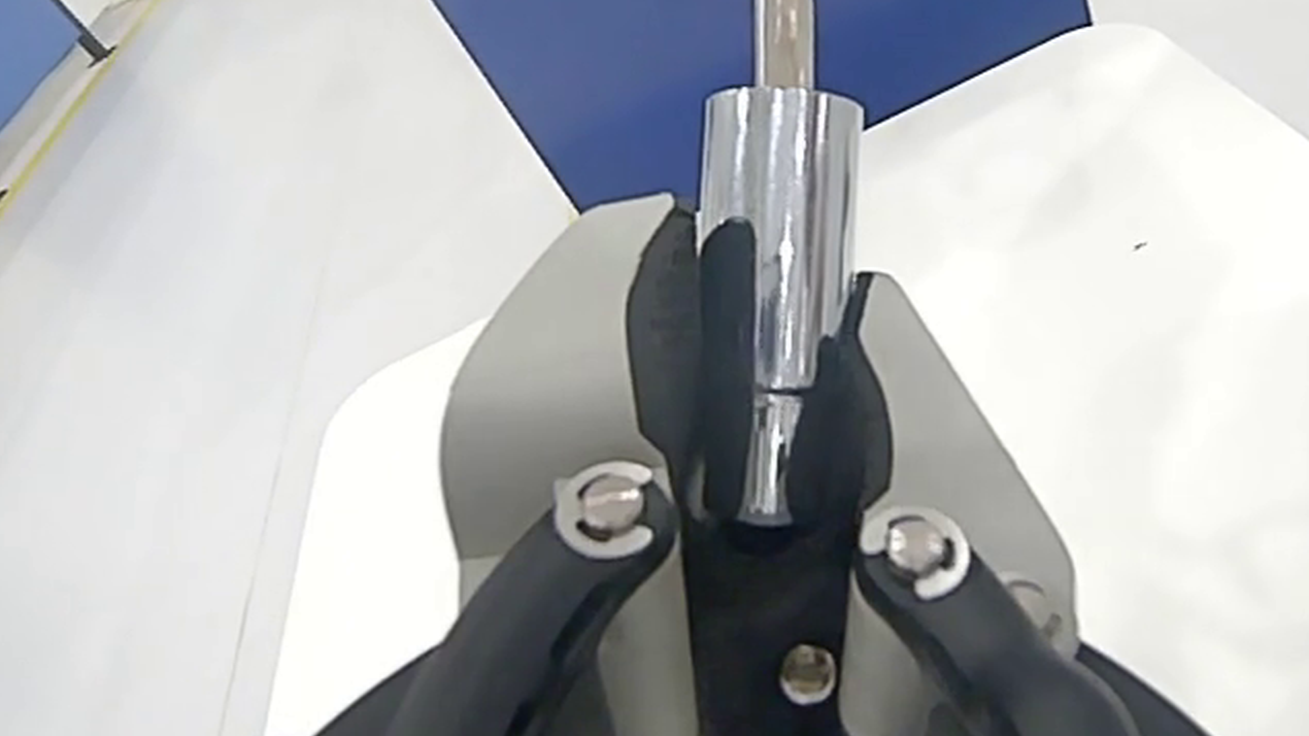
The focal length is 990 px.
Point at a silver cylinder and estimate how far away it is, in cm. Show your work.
Position in the image: (778, 149)
Opposite edges: (756, 522), (785, 88)
Size in the image = sqrt((785 - 756)^2 + (522 - 88)^2) = 435 px
True size ≈ 4.9 cm
Depth = focal length * true size / size in the image = 990 * 4.9 / 435 = 11.2 cm
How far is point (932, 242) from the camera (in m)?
0.549
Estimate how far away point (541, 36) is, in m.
0.650
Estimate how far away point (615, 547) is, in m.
0.081
